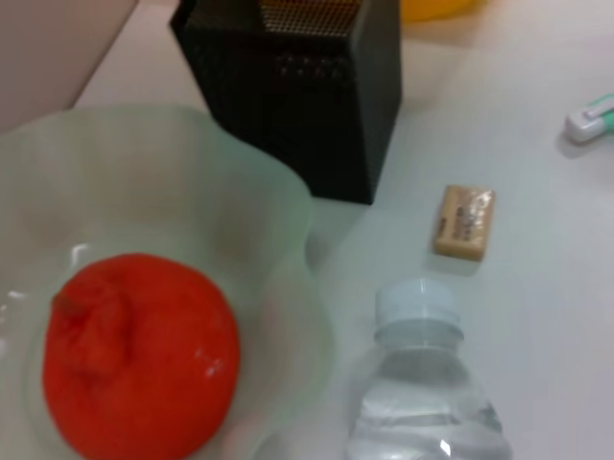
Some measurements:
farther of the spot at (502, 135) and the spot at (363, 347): The spot at (502, 135)
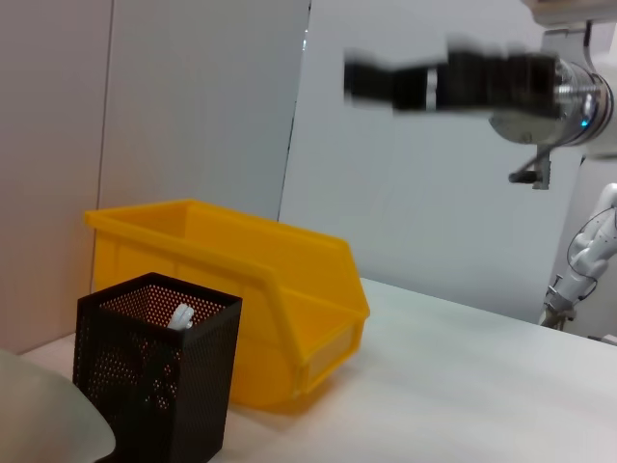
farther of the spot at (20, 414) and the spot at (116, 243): The spot at (116, 243)
